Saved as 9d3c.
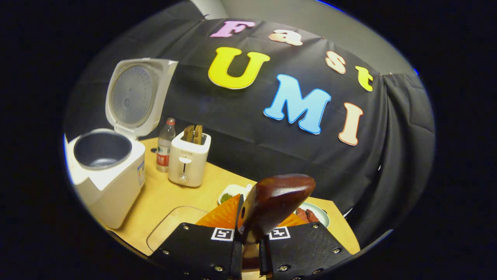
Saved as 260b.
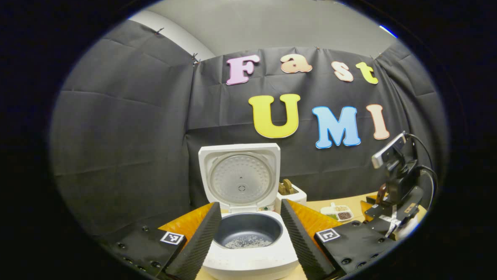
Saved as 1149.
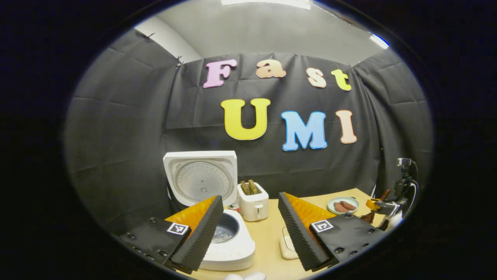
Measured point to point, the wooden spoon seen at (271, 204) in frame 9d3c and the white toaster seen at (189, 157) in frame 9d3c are 332 millimetres apart.
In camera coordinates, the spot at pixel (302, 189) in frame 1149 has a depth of 850 millimetres.
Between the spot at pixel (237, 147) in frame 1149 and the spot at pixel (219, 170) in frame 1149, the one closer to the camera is the spot at pixel (219, 170) in frame 1149.
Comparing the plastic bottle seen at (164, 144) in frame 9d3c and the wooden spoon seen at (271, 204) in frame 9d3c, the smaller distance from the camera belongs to the wooden spoon.
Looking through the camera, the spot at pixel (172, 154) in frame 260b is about 849 millimetres away.
